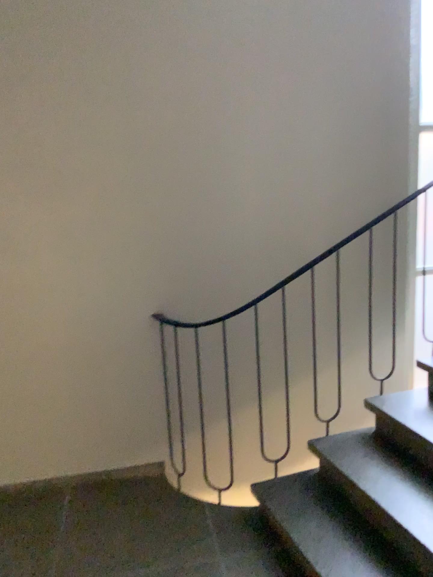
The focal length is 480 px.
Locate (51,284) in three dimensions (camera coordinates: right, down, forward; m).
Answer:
(-0.81, 0.01, 2.36)

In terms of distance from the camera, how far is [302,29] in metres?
2.41

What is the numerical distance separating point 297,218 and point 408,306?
0.74 meters

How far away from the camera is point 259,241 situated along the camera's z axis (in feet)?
8.35

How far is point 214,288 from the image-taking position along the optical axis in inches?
99.9

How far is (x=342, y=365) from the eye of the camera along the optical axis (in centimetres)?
274

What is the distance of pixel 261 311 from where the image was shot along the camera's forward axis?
2.60 m

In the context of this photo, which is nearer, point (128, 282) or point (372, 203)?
point (128, 282)

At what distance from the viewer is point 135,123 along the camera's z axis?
2.32 metres

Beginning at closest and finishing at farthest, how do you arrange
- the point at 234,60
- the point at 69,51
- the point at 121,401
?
1. the point at 69,51
2. the point at 234,60
3. the point at 121,401

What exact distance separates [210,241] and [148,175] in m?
0.45

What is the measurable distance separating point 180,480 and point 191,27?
7.72 feet

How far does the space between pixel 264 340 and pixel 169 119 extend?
4.14 ft

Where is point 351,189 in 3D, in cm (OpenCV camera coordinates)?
(74, -51, 260)

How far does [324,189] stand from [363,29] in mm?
837

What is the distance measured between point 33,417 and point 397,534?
176 cm

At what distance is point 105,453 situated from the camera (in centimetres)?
255

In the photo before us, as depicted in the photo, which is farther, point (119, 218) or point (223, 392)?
point (223, 392)

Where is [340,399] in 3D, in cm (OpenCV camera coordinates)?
(73, 68, 278)

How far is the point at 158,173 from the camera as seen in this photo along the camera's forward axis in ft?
7.82

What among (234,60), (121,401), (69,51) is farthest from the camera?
(121,401)

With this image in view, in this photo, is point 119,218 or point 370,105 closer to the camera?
point 119,218

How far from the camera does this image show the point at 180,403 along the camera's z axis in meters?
2.60
